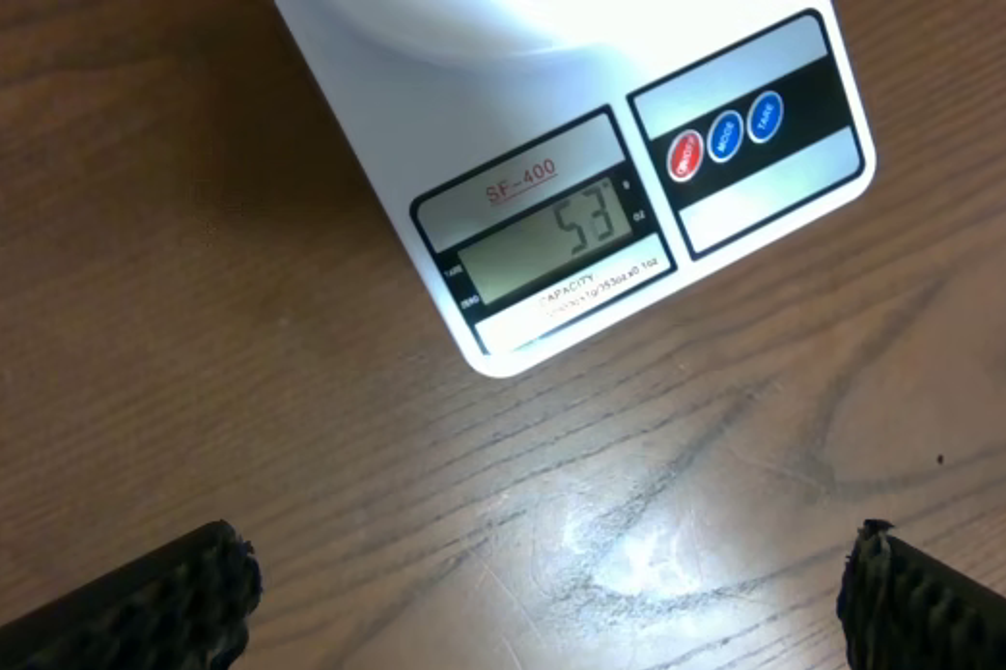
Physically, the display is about fifty-one millimetres in length.
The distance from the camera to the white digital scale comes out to one hundred eighty-eight millimetres.
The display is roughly eighteen millimetres across.
